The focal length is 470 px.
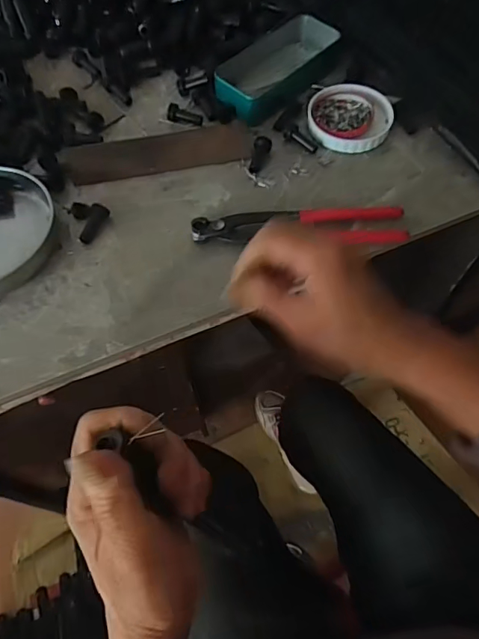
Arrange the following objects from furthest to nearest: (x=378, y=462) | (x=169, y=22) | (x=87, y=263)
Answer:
1. (x=169, y=22)
2. (x=378, y=462)
3. (x=87, y=263)

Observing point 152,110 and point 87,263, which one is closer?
point 87,263

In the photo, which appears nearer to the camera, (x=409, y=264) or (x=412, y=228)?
(x=412, y=228)

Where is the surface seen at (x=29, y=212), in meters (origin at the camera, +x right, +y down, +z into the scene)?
(-0.208, -0.106, 0.469)

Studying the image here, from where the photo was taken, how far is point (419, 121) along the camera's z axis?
504 mm

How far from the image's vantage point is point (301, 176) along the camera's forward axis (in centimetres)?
48.2

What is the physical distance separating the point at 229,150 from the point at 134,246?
14.8 centimetres

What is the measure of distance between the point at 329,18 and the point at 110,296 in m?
0.427

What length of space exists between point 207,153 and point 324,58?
7.53 inches

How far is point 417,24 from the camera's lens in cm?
51.6

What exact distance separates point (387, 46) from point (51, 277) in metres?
0.442

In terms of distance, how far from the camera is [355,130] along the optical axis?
1.643ft

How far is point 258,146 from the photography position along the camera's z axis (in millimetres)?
492

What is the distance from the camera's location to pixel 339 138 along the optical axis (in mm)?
487

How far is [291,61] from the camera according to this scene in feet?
1.918

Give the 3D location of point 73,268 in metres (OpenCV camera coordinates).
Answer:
(-0.153, -0.047, 0.436)

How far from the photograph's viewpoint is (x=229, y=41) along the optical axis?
22.39 inches

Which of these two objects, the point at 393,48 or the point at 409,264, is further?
the point at 409,264

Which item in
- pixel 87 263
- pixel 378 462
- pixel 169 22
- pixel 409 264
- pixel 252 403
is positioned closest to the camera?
pixel 87 263

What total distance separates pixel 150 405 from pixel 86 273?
315mm

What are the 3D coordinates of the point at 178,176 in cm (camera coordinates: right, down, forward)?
(-6.3, -14.8, 48.8)

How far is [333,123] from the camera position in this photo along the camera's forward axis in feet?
1.678

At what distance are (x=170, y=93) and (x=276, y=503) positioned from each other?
907 millimetres
